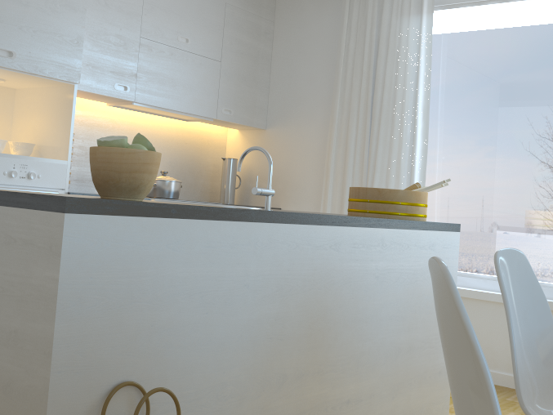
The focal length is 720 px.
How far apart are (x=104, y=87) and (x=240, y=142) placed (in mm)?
1678

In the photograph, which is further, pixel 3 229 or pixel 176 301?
pixel 176 301

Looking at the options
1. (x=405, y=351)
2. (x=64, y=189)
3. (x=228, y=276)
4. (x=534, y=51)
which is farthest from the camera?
(x=534, y=51)

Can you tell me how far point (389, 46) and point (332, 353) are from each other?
2818 mm

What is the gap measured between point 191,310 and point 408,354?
1.46 m

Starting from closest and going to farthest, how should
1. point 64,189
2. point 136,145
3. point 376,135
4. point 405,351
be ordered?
point 136,145 → point 405,351 → point 64,189 → point 376,135

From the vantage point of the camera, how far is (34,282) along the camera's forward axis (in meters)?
1.73

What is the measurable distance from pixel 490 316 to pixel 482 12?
194cm

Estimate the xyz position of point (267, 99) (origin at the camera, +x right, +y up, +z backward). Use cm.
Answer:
(-7, 85, -562)

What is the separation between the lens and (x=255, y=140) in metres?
5.68

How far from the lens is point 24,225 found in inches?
69.6

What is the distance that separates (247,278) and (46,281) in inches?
28.7

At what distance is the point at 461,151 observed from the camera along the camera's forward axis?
4.81 meters

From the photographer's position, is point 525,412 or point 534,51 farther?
point 534,51

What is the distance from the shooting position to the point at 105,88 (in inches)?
169

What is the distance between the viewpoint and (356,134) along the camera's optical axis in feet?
16.7

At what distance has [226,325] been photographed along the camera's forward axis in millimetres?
2198

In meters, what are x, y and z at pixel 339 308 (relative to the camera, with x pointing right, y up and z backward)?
(0.23, -0.37, -2.73)

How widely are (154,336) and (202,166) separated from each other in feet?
12.3

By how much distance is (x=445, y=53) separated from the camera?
4.90 m

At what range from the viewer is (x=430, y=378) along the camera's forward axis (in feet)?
11.3

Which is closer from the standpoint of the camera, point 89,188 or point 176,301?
point 176,301

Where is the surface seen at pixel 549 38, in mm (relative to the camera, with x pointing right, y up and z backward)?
(1667, 1037, -4513)
